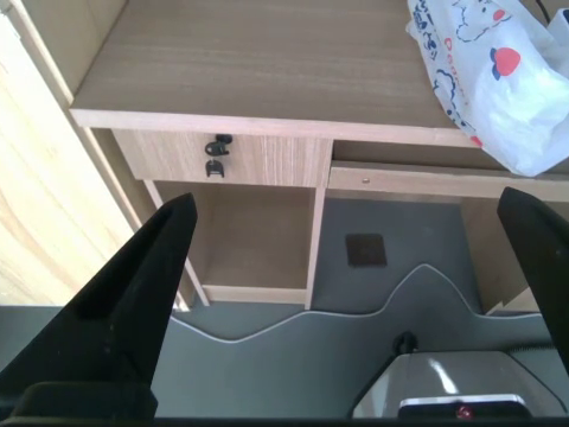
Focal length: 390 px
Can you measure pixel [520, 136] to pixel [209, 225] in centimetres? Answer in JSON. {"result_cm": 72.0}
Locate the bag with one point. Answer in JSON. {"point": [498, 71]}
